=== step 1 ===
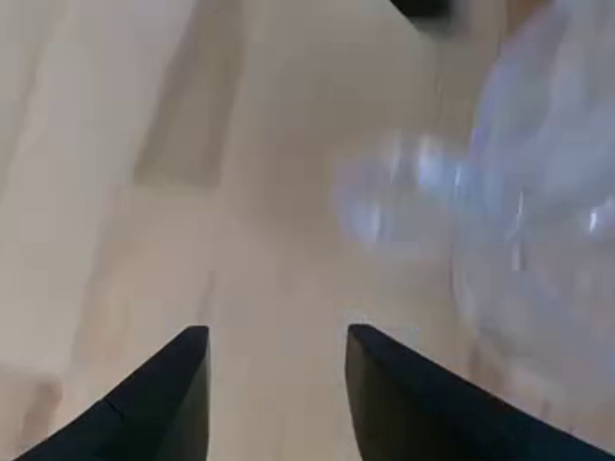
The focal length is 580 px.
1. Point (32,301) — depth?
18.7 cm
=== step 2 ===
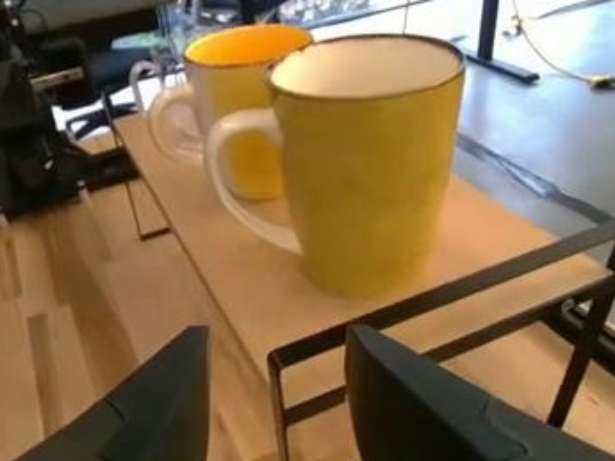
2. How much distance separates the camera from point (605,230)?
28.5 cm
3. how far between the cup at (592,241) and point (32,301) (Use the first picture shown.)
17.2 cm
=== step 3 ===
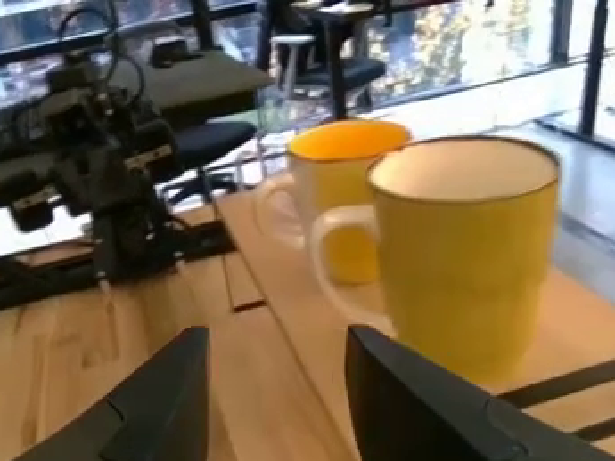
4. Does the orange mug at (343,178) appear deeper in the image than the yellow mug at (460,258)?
Yes
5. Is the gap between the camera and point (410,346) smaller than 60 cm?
Yes
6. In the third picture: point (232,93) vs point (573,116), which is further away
Point (573,116)
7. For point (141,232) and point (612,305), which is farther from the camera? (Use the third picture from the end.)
Point (141,232)
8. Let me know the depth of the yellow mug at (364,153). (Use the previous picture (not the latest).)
26.6 cm
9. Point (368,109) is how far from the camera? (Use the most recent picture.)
412.2 cm
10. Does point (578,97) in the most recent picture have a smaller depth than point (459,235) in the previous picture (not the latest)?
No
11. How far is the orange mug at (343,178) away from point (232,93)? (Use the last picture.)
79.7 cm
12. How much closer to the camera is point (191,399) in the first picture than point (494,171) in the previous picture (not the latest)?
241.2 cm
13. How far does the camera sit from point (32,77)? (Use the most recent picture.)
352.8 cm
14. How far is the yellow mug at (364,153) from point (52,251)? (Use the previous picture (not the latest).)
48.8 cm
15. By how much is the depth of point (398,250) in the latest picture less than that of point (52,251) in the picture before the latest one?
33.1 cm
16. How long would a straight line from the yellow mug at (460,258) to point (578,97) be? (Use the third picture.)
425.1 cm
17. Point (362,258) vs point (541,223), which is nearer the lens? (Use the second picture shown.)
Point (362,258)
